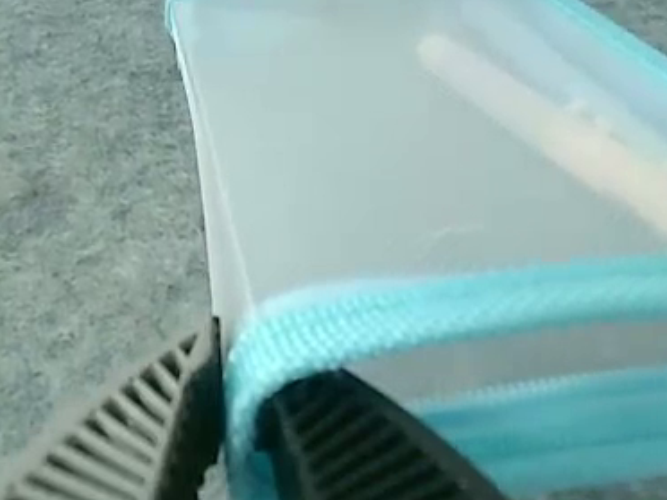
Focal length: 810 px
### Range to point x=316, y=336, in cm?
11.1 centimeters

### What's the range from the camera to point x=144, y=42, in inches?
10.5 inches

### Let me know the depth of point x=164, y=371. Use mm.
113 millimeters

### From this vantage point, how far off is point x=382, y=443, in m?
0.101 meters

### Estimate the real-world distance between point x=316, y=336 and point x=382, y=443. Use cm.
1.8 centimeters

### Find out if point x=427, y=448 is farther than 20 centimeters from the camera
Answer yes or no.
No

